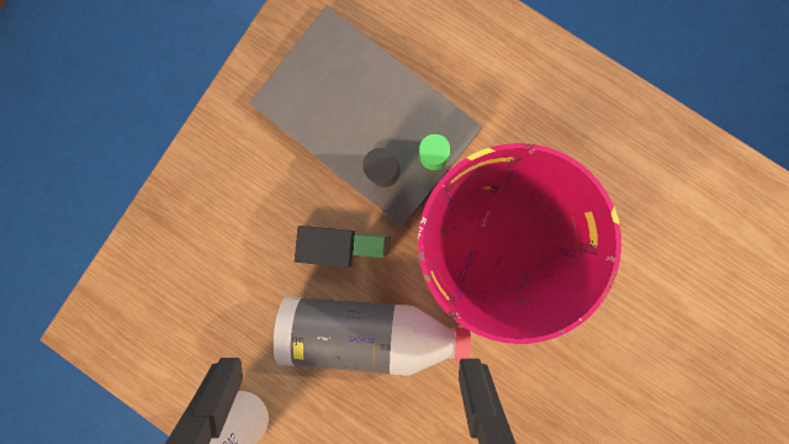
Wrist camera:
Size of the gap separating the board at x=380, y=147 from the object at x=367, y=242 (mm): 14
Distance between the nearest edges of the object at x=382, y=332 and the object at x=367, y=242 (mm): 44
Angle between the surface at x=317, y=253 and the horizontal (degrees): 0
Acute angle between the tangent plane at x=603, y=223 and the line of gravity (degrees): 3
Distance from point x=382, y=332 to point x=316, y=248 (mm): 105
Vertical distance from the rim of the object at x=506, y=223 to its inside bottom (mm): 119
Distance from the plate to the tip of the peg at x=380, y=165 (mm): 46
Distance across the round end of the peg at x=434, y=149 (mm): 27
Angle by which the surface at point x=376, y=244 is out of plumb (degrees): 89
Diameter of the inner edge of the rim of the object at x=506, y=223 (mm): 137
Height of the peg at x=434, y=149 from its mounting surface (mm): 38
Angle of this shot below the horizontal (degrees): 86
